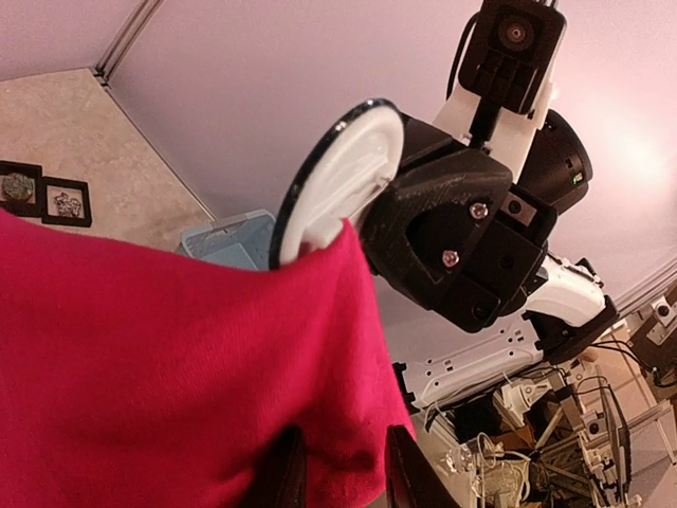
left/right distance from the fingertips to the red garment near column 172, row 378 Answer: 3.2 centimeters to the left
